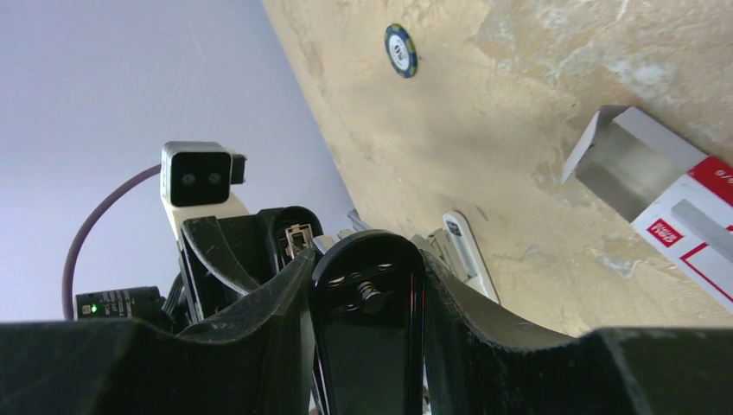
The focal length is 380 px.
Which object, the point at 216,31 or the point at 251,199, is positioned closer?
the point at 216,31

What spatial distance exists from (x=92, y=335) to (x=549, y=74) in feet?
0.634

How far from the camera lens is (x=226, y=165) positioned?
0.895 ft

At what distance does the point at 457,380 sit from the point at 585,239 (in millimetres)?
170

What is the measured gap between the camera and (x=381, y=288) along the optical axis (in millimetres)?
117

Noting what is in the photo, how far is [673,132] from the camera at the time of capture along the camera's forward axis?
0.137m

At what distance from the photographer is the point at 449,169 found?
31.0cm

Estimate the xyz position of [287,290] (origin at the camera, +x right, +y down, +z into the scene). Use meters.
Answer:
(-0.023, 0.021, 0.099)

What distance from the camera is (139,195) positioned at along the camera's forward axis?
64.2 centimetres

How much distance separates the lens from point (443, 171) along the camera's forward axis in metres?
0.319

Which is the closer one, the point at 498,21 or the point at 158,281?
the point at 498,21

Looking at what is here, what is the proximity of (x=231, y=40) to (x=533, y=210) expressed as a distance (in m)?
0.607

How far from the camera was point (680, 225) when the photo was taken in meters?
0.137

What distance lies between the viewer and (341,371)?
118mm

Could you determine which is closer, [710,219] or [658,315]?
[710,219]

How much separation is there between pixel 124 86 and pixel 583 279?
691 millimetres

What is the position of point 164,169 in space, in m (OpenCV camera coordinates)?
(-0.142, -0.030, 0.253)

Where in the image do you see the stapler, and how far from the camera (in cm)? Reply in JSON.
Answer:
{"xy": [372, 328], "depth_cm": 11.8}
